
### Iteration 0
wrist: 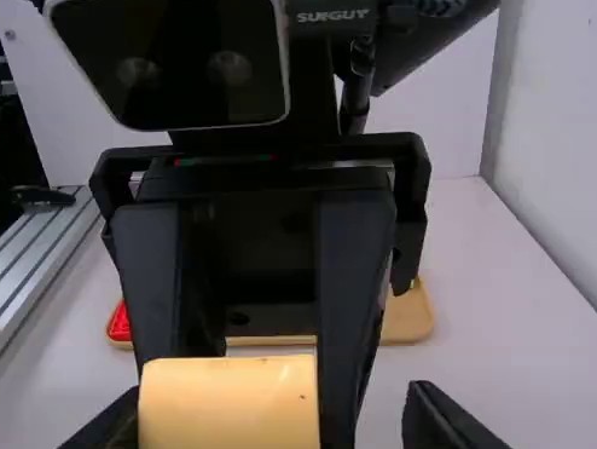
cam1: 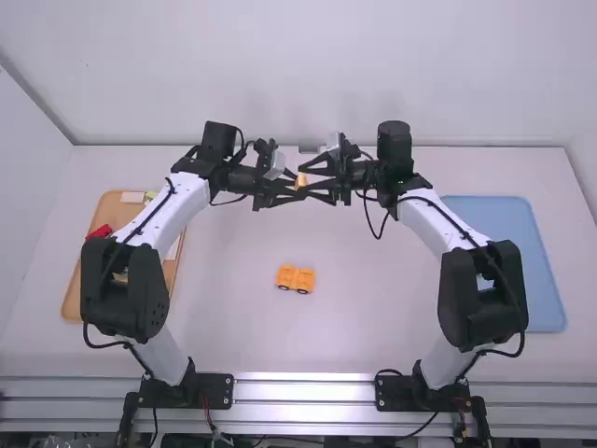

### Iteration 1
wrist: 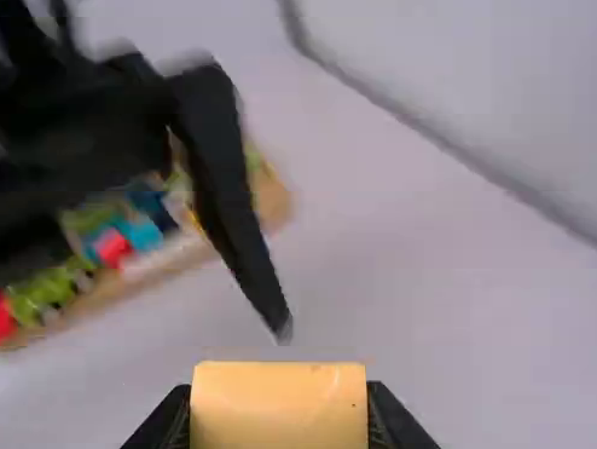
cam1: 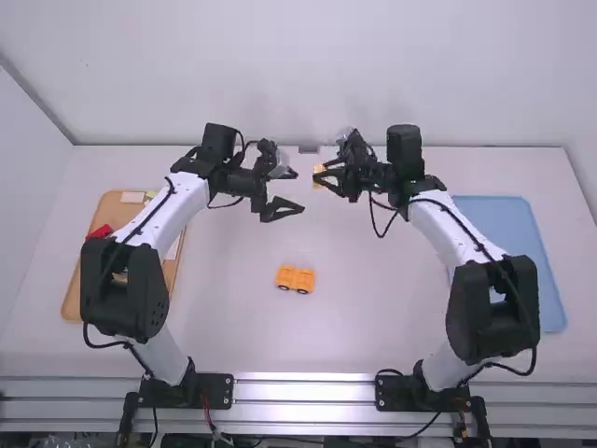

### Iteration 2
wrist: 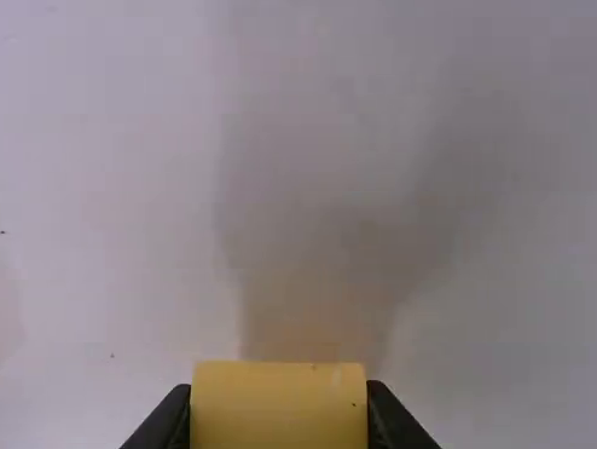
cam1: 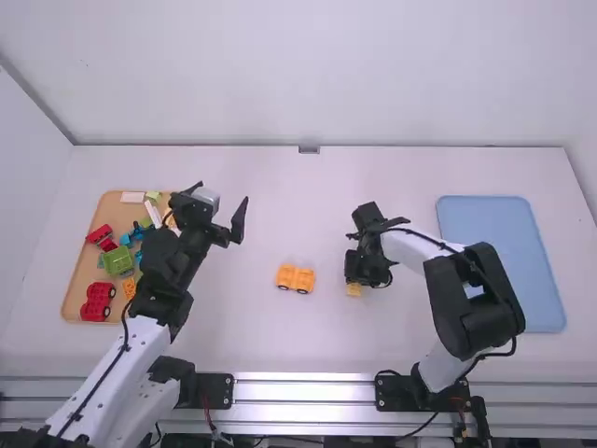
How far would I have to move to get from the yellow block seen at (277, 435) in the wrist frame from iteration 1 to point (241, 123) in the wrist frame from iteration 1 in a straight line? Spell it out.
Four inches
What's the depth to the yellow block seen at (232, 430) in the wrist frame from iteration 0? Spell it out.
Three inches
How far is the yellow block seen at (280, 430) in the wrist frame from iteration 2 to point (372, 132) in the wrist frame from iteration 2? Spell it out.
Two inches
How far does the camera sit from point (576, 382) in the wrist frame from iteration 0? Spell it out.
Eighteen inches
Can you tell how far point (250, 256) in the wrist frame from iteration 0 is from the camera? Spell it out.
Six inches
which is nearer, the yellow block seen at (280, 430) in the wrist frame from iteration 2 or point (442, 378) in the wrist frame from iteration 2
The yellow block seen at (280, 430) in the wrist frame from iteration 2
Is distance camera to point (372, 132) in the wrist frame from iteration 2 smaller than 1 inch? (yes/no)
No
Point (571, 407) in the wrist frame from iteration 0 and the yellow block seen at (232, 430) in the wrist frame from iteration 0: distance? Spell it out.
Eighteen inches
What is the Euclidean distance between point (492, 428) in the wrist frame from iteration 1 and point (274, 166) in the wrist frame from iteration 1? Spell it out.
Sixteen inches
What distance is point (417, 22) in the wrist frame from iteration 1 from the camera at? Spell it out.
Twenty-two inches
